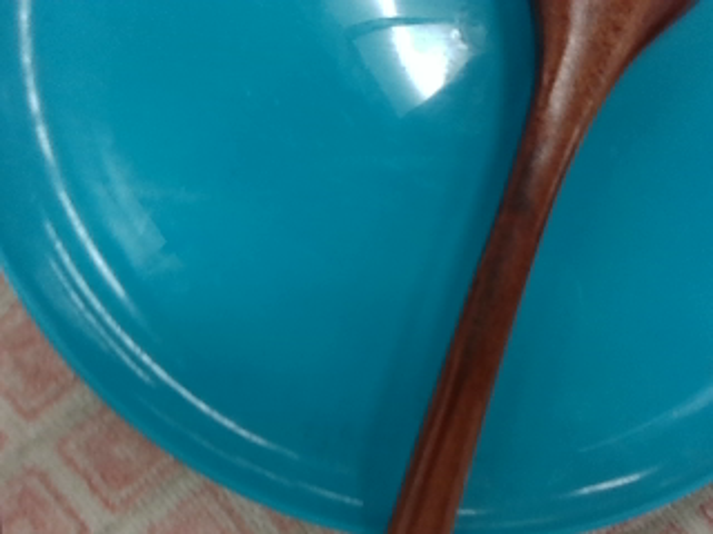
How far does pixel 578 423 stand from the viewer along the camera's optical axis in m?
0.122

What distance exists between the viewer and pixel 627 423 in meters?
0.123

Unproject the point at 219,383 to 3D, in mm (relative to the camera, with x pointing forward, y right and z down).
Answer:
(116, -25, 20)

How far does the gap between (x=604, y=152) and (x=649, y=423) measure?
0.162 ft

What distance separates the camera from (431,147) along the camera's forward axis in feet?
0.390

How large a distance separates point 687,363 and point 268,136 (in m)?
0.085

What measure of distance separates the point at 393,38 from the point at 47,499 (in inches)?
4.02

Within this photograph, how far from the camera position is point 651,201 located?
0.123m

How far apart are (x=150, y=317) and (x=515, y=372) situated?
0.064 m

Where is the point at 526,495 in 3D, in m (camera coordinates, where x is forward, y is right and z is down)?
(0.120, 0.028, 0.040)

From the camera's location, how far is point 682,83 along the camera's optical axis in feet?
0.402

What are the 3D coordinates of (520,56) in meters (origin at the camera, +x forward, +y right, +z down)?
(0.119, 0.026, -0.036)

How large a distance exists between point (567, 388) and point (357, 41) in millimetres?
71

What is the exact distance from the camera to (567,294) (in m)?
0.122

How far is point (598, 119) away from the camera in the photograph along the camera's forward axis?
12.1 centimetres

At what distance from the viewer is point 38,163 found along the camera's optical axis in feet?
0.366

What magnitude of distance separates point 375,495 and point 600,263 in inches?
2.23

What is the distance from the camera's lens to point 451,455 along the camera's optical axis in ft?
0.352
